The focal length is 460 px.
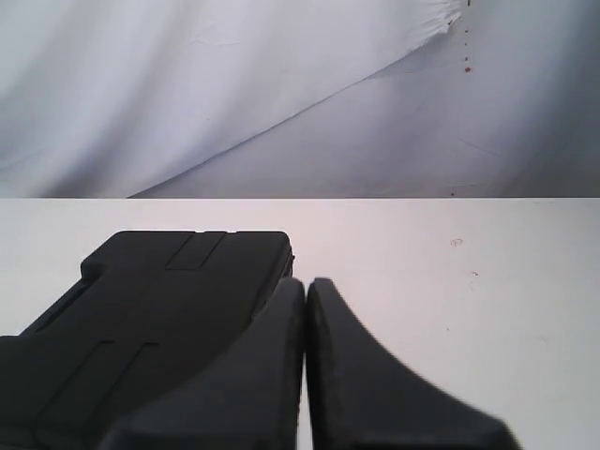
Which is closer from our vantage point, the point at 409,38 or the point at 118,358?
the point at 118,358

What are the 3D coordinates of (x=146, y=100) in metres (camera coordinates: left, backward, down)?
(0.304, -0.923, -0.209)

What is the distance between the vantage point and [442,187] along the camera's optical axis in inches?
37.26

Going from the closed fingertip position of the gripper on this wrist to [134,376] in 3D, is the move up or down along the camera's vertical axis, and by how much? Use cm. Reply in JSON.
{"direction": "down", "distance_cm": 8.6}

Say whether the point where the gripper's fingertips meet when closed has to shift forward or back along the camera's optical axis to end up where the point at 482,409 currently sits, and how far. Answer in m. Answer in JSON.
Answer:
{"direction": "forward", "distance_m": 0.221}

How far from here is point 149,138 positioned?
0.962m

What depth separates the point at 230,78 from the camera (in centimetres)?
88.9

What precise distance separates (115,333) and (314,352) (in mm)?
325

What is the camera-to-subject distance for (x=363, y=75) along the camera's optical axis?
86.4 centimetres

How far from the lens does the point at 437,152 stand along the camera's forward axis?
3.002ft

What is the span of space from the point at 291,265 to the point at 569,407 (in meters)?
0.274

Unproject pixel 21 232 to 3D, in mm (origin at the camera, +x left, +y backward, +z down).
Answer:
(417, -699, 39)

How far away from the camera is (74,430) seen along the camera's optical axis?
293mm

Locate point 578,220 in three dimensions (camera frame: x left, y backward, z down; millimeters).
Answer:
(-346, -578, 18)

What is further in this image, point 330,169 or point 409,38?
point 330,169

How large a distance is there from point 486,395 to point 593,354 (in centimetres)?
10.6

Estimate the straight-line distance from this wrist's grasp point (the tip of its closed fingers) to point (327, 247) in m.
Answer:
0.453

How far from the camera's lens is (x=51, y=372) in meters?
0.340

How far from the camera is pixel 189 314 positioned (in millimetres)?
385

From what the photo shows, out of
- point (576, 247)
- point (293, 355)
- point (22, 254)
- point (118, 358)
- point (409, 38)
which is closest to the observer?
point (293, 355)

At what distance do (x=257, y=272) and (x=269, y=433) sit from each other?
1.264ft

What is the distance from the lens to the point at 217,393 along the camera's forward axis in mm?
64

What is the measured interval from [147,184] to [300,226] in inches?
20.38

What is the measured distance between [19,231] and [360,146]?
61.0cm

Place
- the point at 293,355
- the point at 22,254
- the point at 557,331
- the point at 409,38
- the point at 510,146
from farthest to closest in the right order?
1. the point at 510,146
2. the point at 409,38
3. the point at 22,254
4. the point at 557,331
5. the point at 293,355

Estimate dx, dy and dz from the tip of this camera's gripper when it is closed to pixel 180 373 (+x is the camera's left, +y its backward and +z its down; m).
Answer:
(0.085, -0.205, 0.084)

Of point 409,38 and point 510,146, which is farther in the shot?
point 510,146
